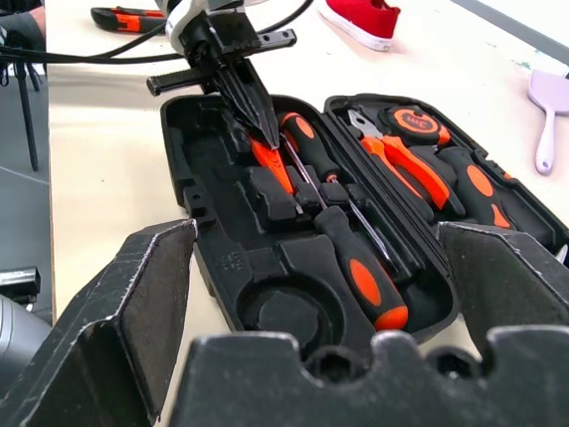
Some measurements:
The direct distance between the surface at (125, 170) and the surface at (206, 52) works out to 10.4 centimeters.
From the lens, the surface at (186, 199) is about 23.9 centimeters away.
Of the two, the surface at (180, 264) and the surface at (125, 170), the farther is the surface at (125, 170).
